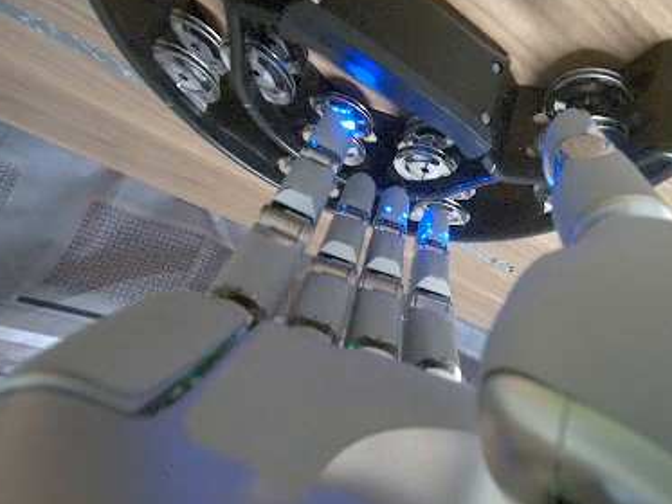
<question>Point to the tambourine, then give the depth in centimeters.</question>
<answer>x=370, y=51, 14 cm</answer>
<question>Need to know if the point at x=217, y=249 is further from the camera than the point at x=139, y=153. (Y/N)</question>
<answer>Y</answer>
